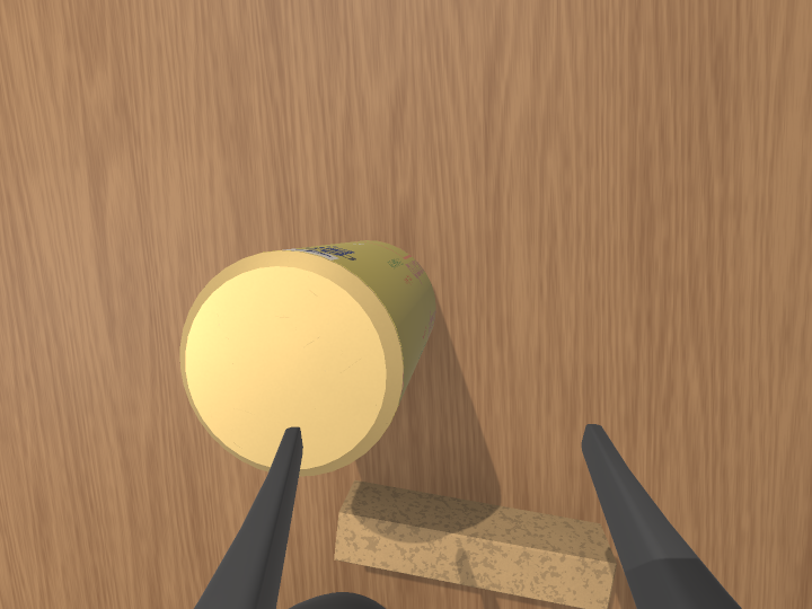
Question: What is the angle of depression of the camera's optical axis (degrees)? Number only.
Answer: 79

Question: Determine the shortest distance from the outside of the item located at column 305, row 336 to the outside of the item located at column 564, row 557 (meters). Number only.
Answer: 0.061

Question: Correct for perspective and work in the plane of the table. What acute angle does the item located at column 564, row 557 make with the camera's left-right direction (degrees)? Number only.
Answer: 7

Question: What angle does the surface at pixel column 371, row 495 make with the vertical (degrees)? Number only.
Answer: 0

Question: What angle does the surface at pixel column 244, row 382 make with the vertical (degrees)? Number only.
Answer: 90

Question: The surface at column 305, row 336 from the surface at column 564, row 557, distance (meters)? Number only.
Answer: 0.171

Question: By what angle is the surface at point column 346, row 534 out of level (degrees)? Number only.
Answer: 0

